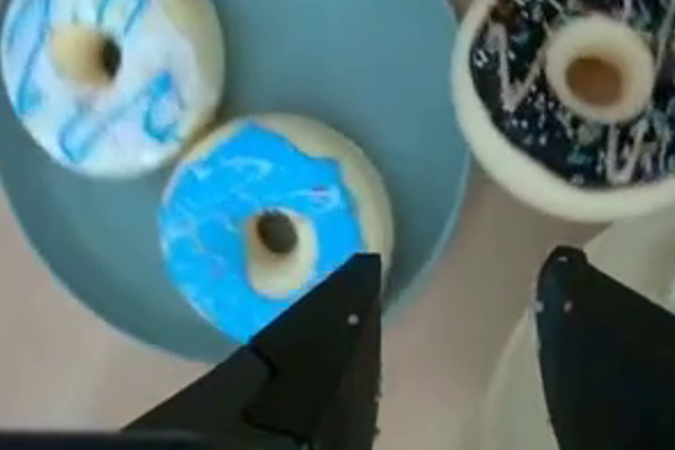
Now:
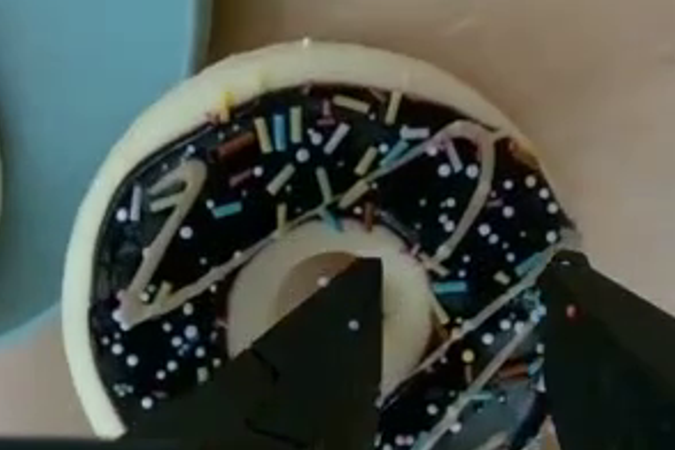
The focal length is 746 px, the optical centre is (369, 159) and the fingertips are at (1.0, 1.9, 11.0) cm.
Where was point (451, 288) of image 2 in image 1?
[642, 20]
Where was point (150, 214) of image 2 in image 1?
[491, 58]
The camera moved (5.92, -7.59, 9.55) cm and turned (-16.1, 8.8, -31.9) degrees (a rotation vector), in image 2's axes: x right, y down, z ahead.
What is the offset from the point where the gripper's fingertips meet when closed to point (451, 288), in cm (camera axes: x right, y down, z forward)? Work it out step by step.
Same point in image 1: (642, 20)
Lens distortion: small
Without the rotation = (642, 20) rotated by (16.1, -8.8, 31.9) degrees = (625, -46)
Disparity in y = -46 - 288 = -334 px
Pixels from centre = -46 - 159 = -205 px
Depth = (focal length * move down - pixels from centre * move ahead) / disparity = (746 * (-7.59) - (-205) * 9.55) / (-334) = (-5662.14 - (-1957.75)) / (-334) = -3704.39 / (-334) = 11.1 cm
Right of the camera = (x - centre x) * depth / focal length = (451 - 369) * 11.1 / 746 = 1.2 cm
Down from the camera = (y - centre y) * depth / focal length = (288 - 159) * 11.1 / 746 = 1.9 cm
Offset = (right, down, depth) - fingertips = (1.2, 1.9, 11.1) - (1.0, 1.9, 11.0) = (0.2, 0.0, 0.1) cm
Between the fingers? yes
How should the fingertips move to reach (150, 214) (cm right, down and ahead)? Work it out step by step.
Same point in image 1: (491, 58)
Lens distortion: small
Without the rotation = (491, 58) rotated by (16.1, -8.8, 31.9) degrees = (480, -100)
Disparity in x = 480 - 150 = 330 px
Pixels from centre = 480 - 369 = 111 px
Depth = (focal length * move right - pixels from centre * move ahead) / disparity = (746 * 5.92 - 111 * 9.55) / 330 = (4416.32 - 1060.05) / 330 = 3356.27 / 330 = 10.2 cm
Right of the camera = (x - centre x) * depth / focal length = (150 - 369) * 10.2 / 746 = -3.0 cm
Down from the camera = (y - centre y) * depth / focal length = (214 - 159) * 10.2 / 746 = 0.8 cm
Offset = (right, down, depth) - fingertips = (-3.0, 0.8, 10.2) - (1.0, 1.9, 11.0) = (-4.0, -1.1, -0.8) cm
Between the fingers? maybe
